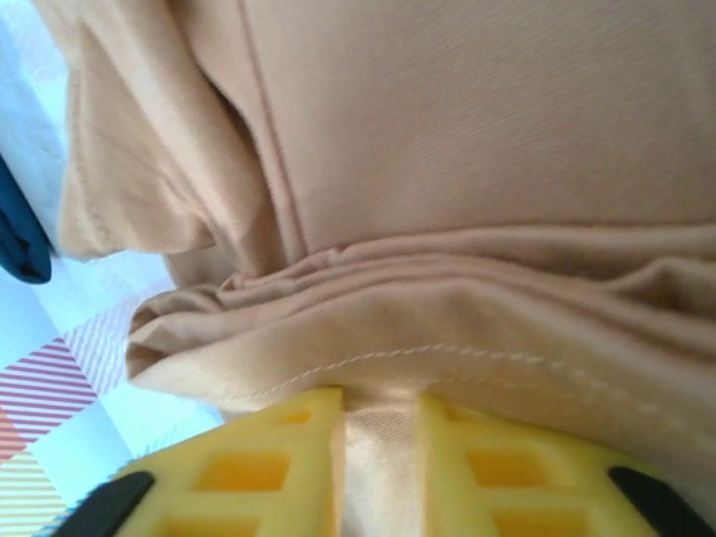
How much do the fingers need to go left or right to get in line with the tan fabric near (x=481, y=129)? 0.6 inches to the right
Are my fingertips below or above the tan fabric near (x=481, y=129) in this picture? below
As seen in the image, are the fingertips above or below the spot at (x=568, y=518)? above
